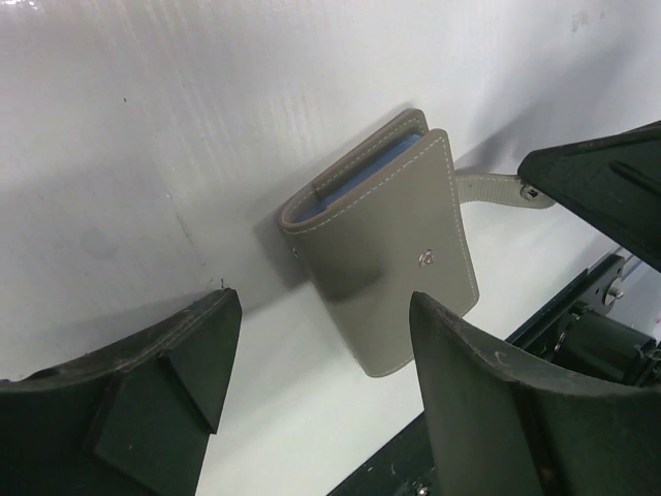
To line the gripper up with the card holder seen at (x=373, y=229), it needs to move 2 centimeters to the right.
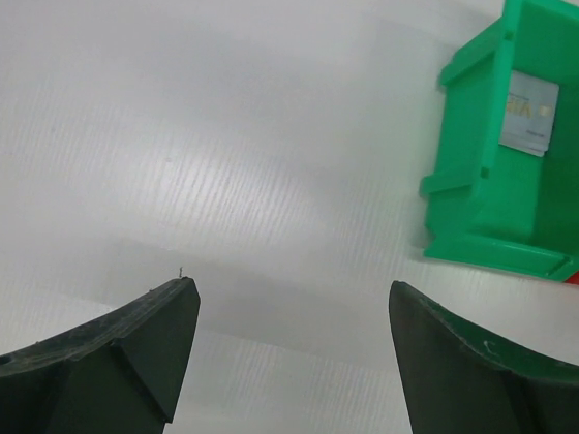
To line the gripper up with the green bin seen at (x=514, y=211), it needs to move 18 centimeters to the right.
